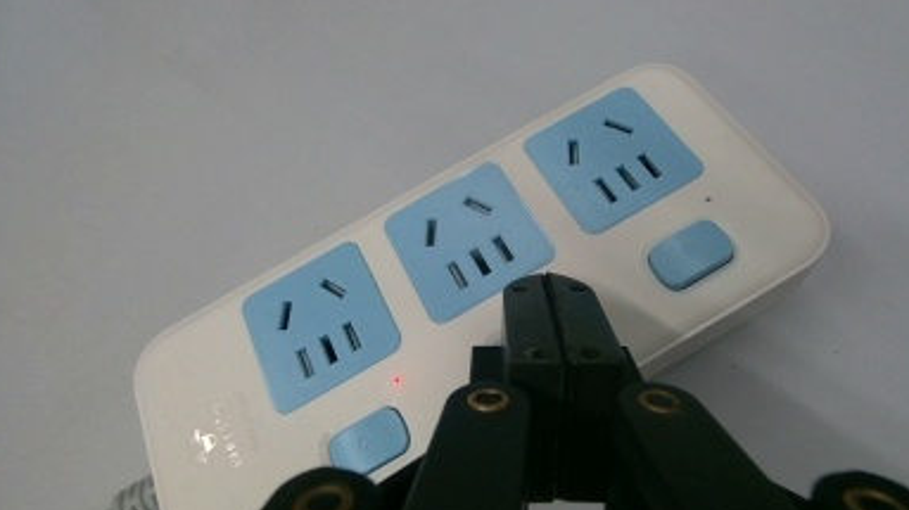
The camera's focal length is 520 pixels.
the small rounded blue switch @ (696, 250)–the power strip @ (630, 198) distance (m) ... 0.020
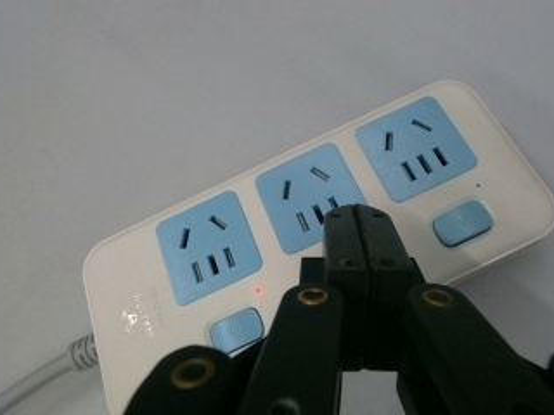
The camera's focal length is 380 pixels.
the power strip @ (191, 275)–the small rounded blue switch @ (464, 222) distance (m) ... 0.096
